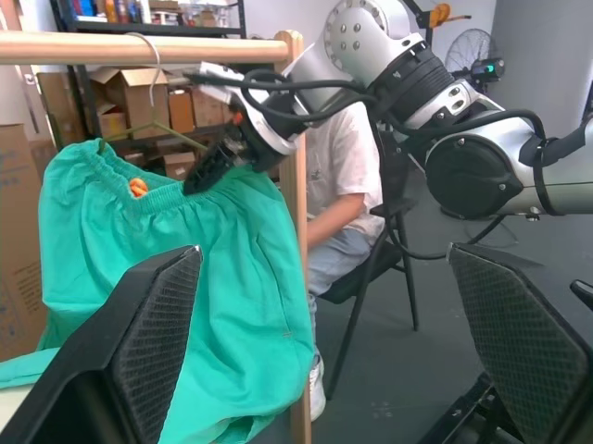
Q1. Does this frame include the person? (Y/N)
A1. Y

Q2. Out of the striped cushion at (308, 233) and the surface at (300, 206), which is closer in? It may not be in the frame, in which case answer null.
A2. null

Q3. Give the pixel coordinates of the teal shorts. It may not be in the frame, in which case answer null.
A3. (236, 287)

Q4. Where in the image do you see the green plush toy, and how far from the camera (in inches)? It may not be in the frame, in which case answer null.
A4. null

